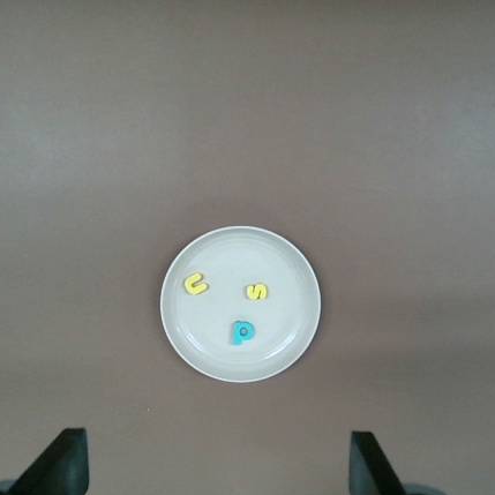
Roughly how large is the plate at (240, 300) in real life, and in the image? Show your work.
Actual span ≈ 19.8 cm
Edge pixels: (160, 304), (320, 304)
Span in pixels = 320 - 160 = 160 px
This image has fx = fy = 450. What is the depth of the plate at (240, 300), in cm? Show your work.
Depth = focal length · actual span / span in pixels = 450 · 19.8 / 160 = 55.7 cm
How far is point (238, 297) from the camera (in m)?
0.568
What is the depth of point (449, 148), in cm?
54.9
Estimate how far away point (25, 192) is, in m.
0.551
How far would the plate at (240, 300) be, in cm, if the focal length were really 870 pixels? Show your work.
Depth = focal length · actual span / span in pixels = 870 · 19.8 / 160 = 107.7 cm
